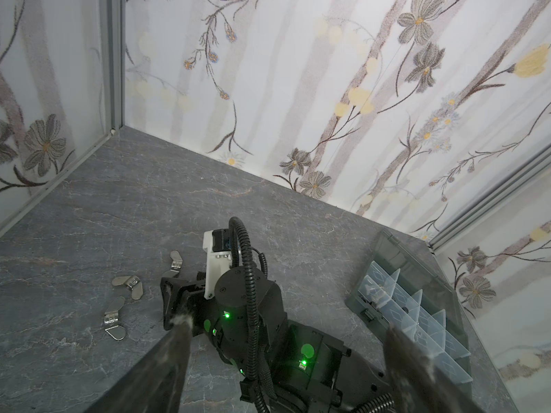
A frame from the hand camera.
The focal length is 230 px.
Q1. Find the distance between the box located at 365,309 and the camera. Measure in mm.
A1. About 507 millimetres

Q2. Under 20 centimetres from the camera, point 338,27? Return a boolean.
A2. False

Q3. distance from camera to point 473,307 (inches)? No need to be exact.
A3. About 30 inches

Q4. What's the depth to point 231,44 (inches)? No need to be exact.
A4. About 21 inches

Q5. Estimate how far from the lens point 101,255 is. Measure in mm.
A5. About 404 millimetres

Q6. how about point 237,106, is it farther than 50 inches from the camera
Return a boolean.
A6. False

